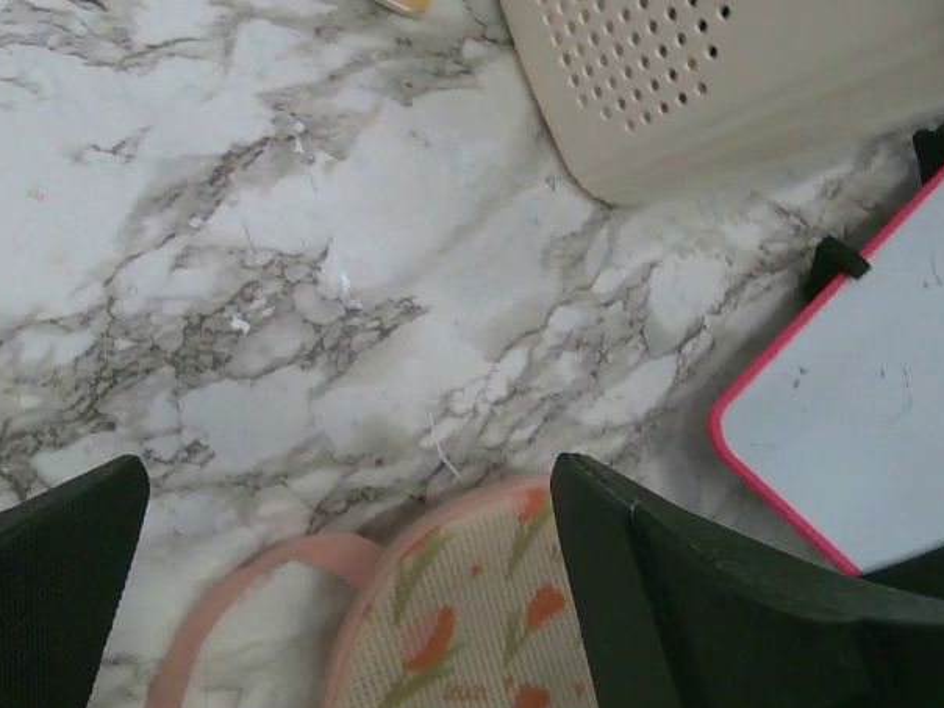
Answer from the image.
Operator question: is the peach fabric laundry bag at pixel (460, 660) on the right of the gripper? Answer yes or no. Yes
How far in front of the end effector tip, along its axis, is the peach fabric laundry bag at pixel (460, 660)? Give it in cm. 1.1 centimetres
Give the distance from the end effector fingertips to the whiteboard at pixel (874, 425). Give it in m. 0.357 metres
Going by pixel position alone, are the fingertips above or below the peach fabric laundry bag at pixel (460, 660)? Above
